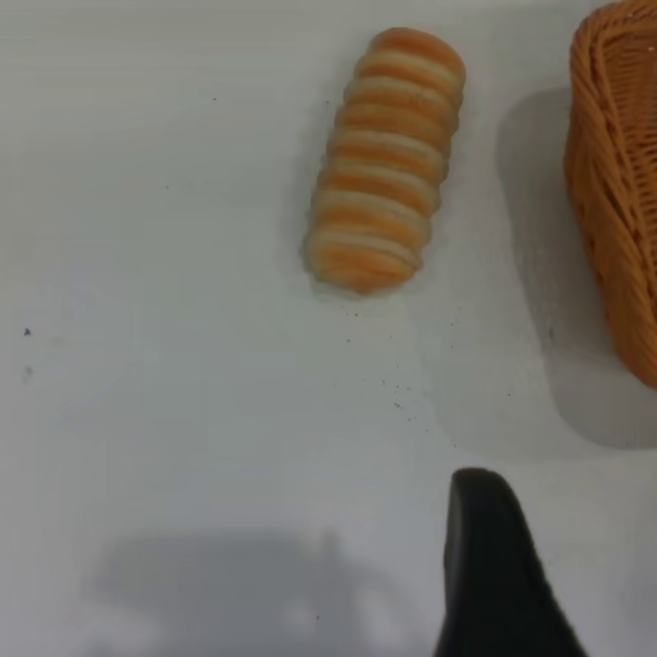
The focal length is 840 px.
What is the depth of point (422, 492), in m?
0.42
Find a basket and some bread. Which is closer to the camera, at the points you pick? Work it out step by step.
Basket: at (650, 140), depth: about 47.2 cm
Bread: at (386, 167), depth: about 42.3 cm
Depths: 42.3 < 47.2
Closer: bread
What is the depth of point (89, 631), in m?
0.40
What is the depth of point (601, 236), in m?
0.41
